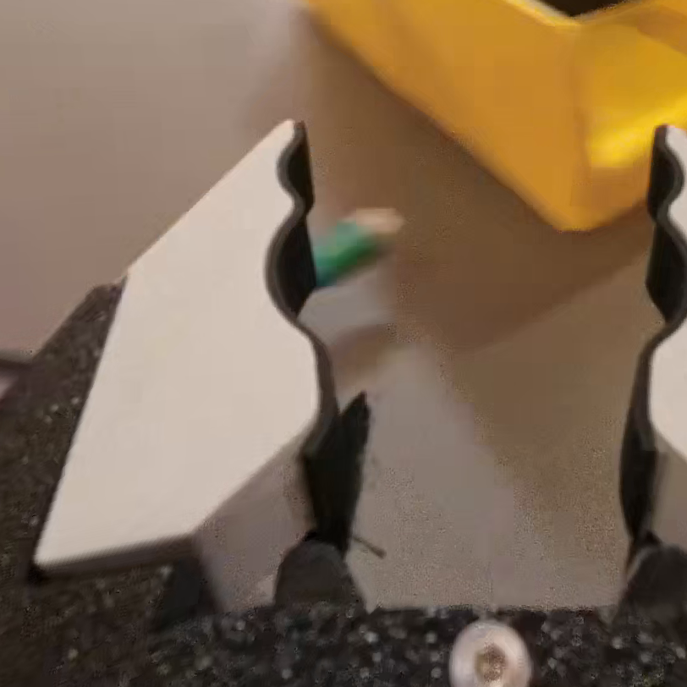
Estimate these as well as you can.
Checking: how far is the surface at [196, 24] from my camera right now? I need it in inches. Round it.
17
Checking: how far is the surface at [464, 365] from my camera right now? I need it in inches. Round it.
10
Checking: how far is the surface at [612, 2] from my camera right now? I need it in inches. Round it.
14
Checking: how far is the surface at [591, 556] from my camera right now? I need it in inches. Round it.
8
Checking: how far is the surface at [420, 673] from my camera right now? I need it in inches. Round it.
2
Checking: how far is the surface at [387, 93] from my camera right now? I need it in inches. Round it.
14
